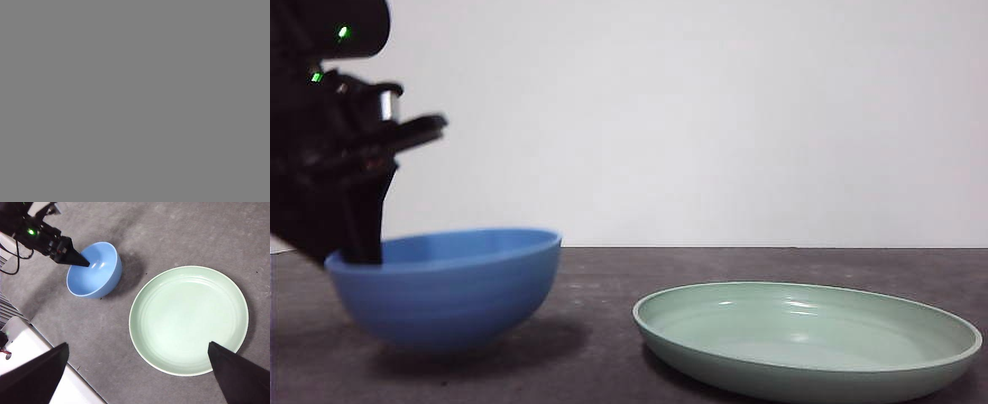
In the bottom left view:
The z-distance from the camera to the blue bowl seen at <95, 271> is 46 cm.
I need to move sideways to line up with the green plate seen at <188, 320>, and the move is 9 cm to the right.
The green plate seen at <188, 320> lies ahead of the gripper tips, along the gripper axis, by 20 cm.
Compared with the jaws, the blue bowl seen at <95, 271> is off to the left.
